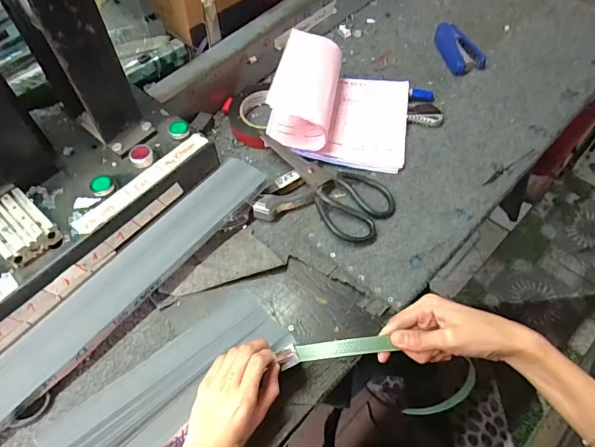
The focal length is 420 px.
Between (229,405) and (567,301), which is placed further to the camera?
(567,301)

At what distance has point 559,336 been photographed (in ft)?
4.579

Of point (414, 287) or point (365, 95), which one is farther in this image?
point (365, 95)

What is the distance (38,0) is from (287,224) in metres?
0.357

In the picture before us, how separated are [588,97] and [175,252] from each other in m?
0.633

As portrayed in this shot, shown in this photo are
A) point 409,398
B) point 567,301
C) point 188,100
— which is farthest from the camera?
point 567,301

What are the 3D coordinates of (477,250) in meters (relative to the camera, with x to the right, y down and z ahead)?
(0.650, 0.100, 1.560)

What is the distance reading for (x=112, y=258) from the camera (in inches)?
19.79

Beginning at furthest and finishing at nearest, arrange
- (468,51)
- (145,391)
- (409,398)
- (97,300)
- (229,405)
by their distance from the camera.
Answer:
(409,398)
(468,51)
(97,300)
(145,391)
(229,405)

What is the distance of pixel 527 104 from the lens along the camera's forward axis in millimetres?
651

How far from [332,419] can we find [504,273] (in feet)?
2.802

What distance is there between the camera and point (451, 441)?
1.244 meters

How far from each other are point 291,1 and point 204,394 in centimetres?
59.9

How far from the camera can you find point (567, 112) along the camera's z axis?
640 millimetres

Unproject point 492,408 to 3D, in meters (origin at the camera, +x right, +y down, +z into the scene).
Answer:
(0.593, 0.567, 1.294)

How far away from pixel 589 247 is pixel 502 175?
1.203m

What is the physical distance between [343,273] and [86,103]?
1.185 ft

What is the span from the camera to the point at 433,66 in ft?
2.346

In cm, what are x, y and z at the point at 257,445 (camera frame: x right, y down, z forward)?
(-4.2, 23.0, 42.1)

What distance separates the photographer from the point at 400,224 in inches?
22.03

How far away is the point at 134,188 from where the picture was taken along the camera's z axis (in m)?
0.496

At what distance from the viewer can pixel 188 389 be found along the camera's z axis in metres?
0.424

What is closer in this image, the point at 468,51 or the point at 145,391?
the point at 145,391
